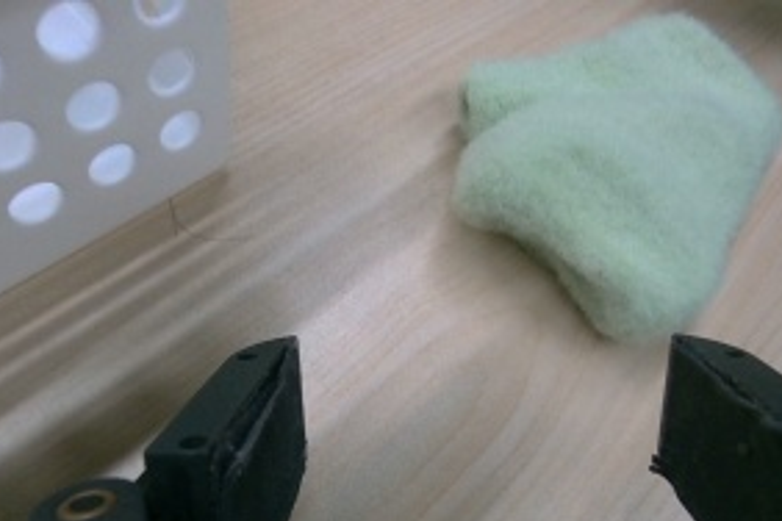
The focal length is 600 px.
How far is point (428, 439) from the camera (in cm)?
12.9
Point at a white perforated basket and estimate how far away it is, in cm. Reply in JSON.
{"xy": [40, 106], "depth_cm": 9.1}
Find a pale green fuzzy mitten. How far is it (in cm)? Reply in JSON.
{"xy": [622, 128], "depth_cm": 15.2}
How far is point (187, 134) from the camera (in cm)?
12.2
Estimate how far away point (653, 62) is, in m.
0.173
